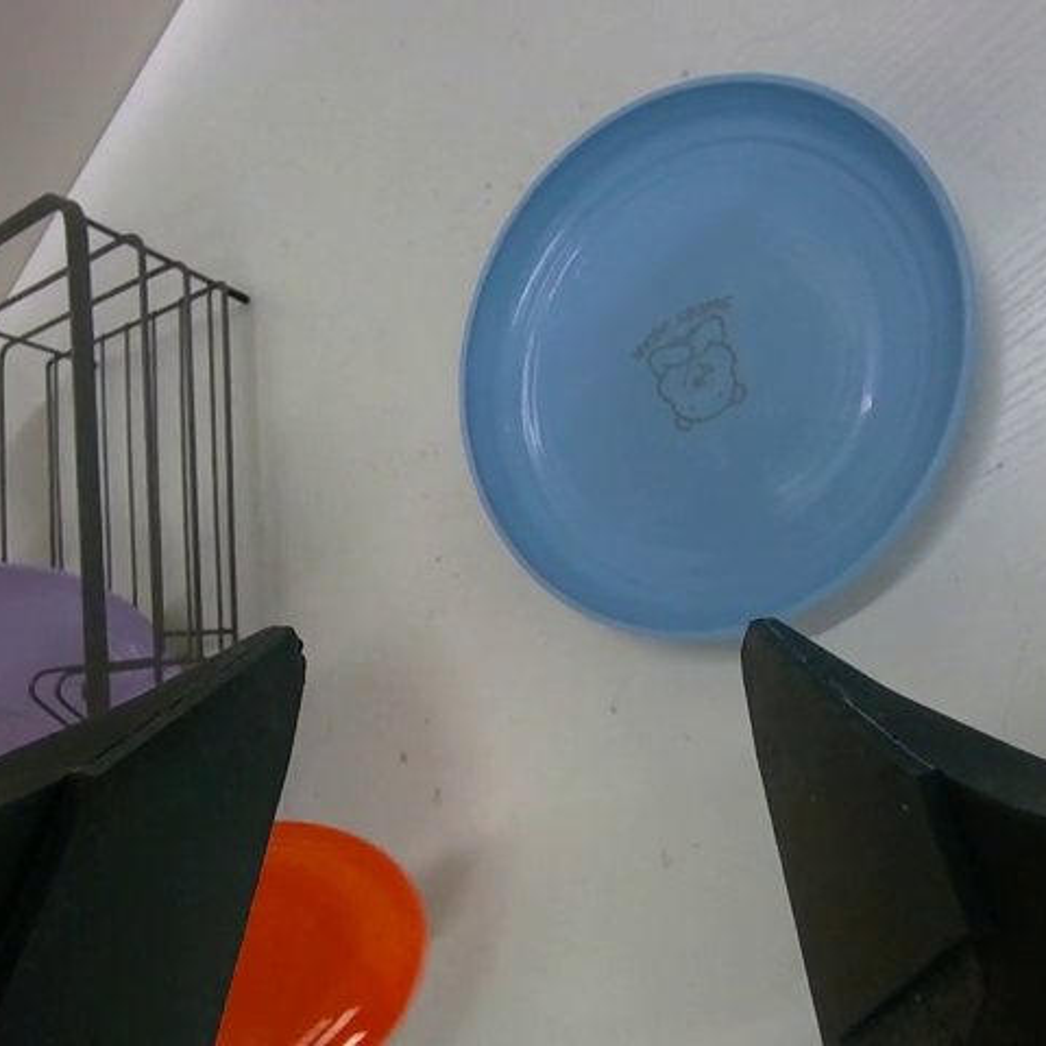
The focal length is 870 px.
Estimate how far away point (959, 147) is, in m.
0.275
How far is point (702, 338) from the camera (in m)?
0.324
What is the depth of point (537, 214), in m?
0.349
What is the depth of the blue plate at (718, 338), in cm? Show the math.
Physical size ≈ 19.7 cm
Edges: (718, 79), (718, 635)
Size in the image = 635 - 79 = 556 px
Depth = focal length × physical size / size in the image = 870 × 19.7 / 556 = 30.8 cm
